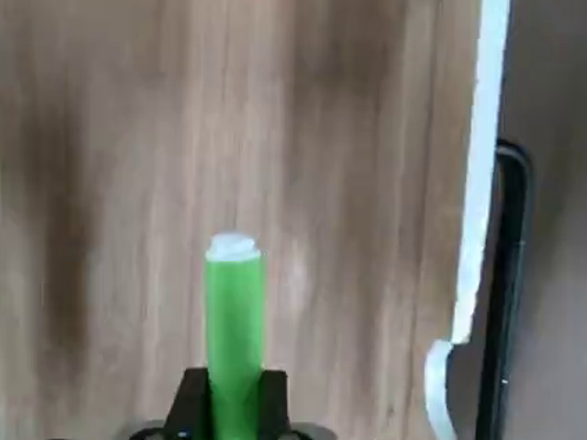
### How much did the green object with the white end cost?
Can't tell from the photo.

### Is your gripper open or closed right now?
Your gripper is closed around a green cylindrical object with a white end.

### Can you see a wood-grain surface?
Yes, you can.

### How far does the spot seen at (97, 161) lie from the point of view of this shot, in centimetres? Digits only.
22

